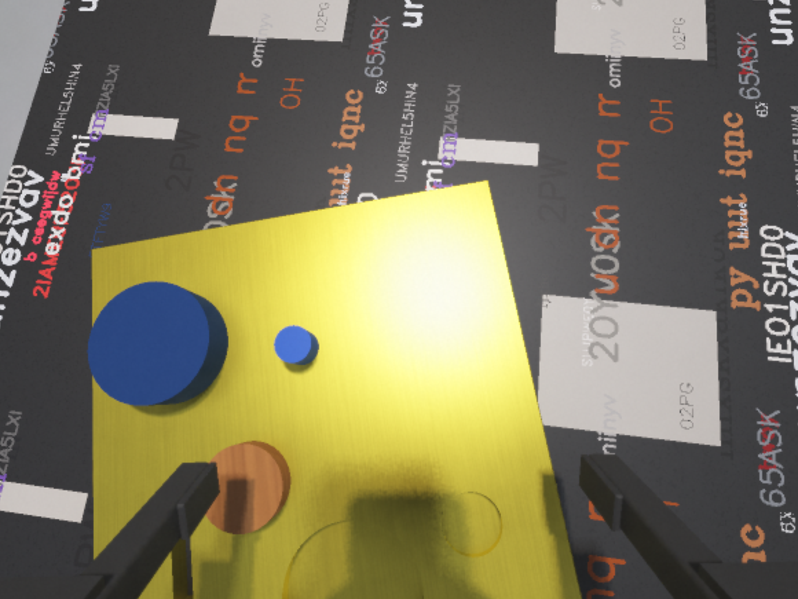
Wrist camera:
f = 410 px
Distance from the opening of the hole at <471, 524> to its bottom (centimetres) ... 0.3cm
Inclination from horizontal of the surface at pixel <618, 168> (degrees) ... 0°
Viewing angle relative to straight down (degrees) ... 13°
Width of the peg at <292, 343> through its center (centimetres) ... 1.4cm
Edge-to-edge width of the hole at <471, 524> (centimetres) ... 2.2cm
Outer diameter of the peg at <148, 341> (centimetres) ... 4.7cm
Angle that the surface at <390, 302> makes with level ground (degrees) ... 0°
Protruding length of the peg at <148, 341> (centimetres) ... 1.6cm
